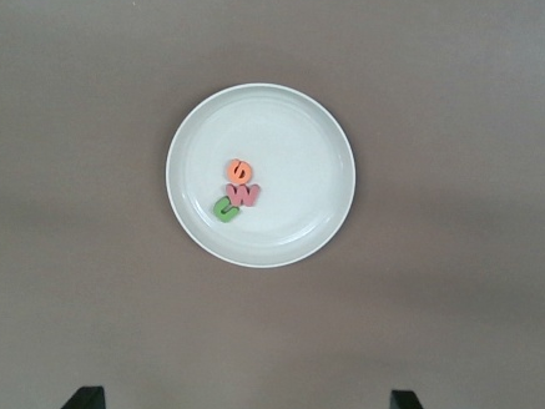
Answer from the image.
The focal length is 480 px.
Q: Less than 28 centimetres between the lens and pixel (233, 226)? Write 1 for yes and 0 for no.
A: 0
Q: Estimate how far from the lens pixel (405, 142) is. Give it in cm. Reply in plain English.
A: The camera is separated from pixel (405, 142) by 51.6 centimetres.
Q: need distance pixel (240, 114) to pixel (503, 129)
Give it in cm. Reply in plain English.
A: The Euclidean distance from pixel (240, 114) to pixel (503, 129) measures 27.9 centimetres.
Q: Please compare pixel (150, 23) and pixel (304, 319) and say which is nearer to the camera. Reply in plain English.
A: In the comparison between pixel (150, 23) and pixel (304, 319), the closer to the camera is pixel (150, 23).
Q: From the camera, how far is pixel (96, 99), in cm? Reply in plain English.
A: From where the picture was taken, pixel (96, 99) is about 51.3 centimetres away.
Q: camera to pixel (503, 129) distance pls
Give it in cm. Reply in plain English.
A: The depth of pixel (503, 129) is 50.8 centimetres.
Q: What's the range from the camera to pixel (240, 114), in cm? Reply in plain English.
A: Relative to the camera, pixel (240, 114) sits at a depth of 50.6 centimetres.
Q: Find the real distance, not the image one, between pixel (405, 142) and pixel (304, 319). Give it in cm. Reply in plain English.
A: The distance from pixel (405, 142) to pixel (304, 319) is 24.1 centimetres.
